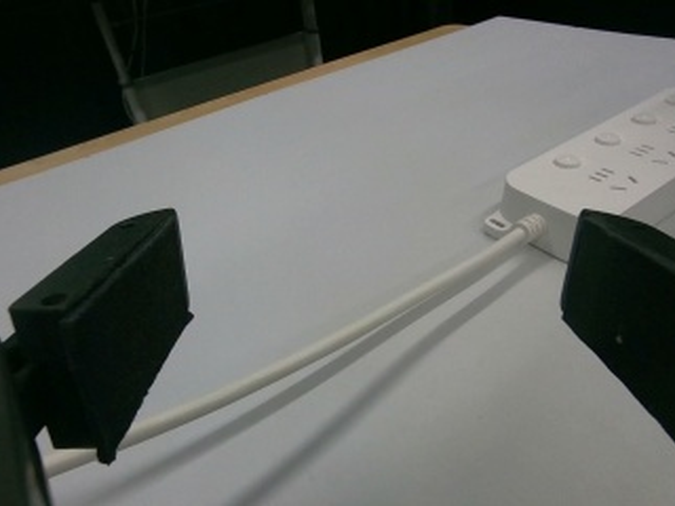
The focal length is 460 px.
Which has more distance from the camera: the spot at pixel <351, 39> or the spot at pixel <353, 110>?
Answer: The spot at pixel <351, 39> is deeper.
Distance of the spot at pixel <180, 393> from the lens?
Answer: It's roughly 220 mm from the lens.
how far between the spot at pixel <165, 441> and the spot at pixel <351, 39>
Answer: About 2172 mm apart.
